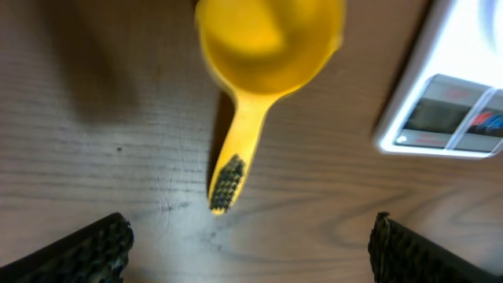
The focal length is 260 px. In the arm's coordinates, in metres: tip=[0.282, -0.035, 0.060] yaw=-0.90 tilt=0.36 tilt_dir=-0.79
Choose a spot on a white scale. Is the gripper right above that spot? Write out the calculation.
White scale: at (442, 118)
Spot straight below the gripper: (210, 150)
Gap right in the picture: about 0.173 m
Gap up in the picture: about 0.008 m
Picture right, in the arm's axes = (cos(yaw), sin(yaw)) = (cos(-0.90), sin(-0.90)) = (0.622, -0.783)
Picture up, in the arm's axes = (-sin(yaw), cos(yaw)) = (0.783, 0.622)
Move = gap right * picture right + gap up * picture up = 0.173 * (0.622, -0.783) + 0.008 * (0.783, 0.622) = (0.114, -0.130) m
Goal = tip + move = (0.282, -0.035) + (0.114, -0.130) = (0.396, -0.165) m
Distance to move = sqrt(0.114^2 + (-0.130)^2) = 0.173 m
Lined up (within 0.02 m)? 0.173 >= 0.02, so no
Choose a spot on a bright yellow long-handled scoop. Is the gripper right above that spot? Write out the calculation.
Bright yellow long-handled scoop: at (271, 39)
Spot straight below the gripper: (210, 150)
Gap right in the picture: about 0.038 m
Gap up in the picture: about 0.063 m
Picture right, in the arm's axes = (cos(yaw), sin(yaw)) = (cos(-0.90), sin(-0.90)) = (0.622, -0.783)
Picture up, in the arm's axes = (-sin(yaw), cos(yaw)) = (0.783, 0.622)
Move = gap right * picture right + gap up * picture up = 0.038 * (0.622, -0.783) + 0.063 * (0.783, 0.622) = (0.073, 0.009) m
Goal = tip + move = (0.282, -0.035) + (0.073, 0.009) = (0.355, -0.026) m
Distance to move = sqrt(0.073^2 + 0.009^2) = 0.074 m
Lined up (within 0.02 m)? 0.074 >= 0.02, so no
